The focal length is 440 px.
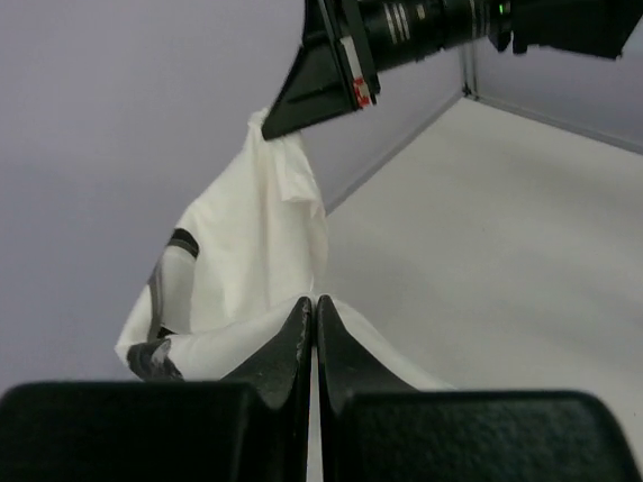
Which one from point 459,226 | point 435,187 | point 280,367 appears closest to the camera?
point 280,367

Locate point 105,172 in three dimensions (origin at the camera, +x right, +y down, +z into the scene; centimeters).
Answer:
(-31.7, -10.0, 63.9)

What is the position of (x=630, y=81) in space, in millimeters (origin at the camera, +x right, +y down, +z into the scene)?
(550, -285, 788)

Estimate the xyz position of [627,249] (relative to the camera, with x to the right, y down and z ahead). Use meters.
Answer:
(0.476, 0.014, 0.683)

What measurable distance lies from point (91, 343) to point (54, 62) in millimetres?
462

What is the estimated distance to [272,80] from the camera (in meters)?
0.738

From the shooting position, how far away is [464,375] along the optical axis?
643 millimetres

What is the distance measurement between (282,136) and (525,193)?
0.600 metres

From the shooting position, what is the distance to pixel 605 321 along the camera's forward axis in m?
0.629

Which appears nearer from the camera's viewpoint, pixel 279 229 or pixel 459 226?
pixel 279 229

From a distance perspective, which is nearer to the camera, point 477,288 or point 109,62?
point 109,62

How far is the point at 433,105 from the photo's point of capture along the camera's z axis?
102.5 cm

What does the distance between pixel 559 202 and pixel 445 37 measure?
568 mm

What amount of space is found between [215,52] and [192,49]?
0.116ft

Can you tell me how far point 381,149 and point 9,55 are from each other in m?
0.692

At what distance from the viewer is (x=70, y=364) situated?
75.2 centimetres

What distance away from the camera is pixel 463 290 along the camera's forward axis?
0.726 m

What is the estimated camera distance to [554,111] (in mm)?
947

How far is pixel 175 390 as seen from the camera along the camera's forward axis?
0.033m

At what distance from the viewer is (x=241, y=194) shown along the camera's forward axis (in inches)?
14.01

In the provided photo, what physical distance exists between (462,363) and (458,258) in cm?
18.9

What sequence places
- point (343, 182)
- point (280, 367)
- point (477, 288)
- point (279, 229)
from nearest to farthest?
point (280, 367)
point (279, 229)
point (477, 288)
point (343, 182)

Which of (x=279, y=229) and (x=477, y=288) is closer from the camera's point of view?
(x=279, y=229)
